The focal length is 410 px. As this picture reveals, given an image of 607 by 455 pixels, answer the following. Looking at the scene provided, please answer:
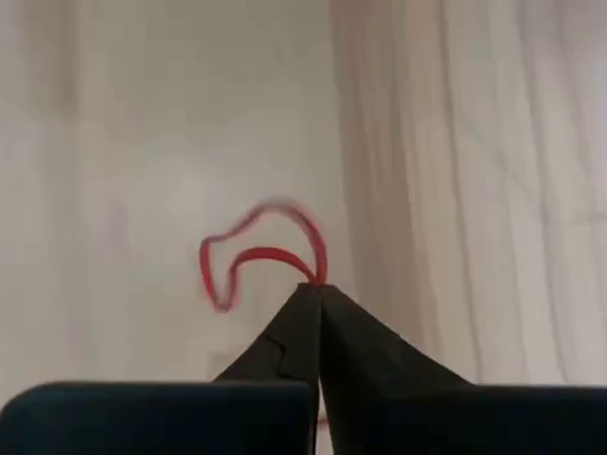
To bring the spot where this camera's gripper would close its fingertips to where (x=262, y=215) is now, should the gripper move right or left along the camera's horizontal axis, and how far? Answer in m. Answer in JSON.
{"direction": "left", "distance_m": 0.023}

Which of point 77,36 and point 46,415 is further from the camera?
point 77,36

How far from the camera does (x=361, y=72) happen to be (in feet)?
0.600

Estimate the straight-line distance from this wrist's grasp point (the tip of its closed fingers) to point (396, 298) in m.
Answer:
0.079

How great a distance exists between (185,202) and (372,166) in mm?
82

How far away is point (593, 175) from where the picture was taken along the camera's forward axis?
193 millimetres

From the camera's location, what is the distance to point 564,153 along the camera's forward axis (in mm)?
192

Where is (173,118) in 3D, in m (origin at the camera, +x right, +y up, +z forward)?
(-0.055, 0.047, 0.172)

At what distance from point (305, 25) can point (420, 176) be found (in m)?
0.084

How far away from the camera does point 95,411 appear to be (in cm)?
3.3

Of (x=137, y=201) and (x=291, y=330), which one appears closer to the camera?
(x=291, y=330)

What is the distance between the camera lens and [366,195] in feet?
0.591

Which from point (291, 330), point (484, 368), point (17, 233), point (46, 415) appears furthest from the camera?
point (484, 368)

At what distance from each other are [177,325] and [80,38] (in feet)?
0.422

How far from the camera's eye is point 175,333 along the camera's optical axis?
16.7 cm

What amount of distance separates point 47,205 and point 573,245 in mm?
231

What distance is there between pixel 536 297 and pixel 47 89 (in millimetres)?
231

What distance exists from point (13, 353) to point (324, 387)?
14.3cm

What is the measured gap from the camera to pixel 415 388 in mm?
58

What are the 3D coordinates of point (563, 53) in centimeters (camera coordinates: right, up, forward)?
(12.0, 8.1, 19.5)

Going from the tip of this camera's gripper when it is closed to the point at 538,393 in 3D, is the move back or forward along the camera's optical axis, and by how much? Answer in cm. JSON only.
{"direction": "back", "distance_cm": 7.4}

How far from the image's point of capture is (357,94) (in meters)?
0.182

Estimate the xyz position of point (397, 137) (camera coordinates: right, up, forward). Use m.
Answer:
(0.041, 0.040, 0.183)

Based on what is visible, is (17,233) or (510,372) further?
(510,372)

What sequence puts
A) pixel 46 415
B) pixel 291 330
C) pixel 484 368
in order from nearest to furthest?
1. pixel 46 415
2. pixel 291 330
3. pixel 484 368

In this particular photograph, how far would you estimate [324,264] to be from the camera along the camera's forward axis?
0.176 m

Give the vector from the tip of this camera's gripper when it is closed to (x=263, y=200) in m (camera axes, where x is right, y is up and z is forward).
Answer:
(-0.022, 0.031, 0.065)
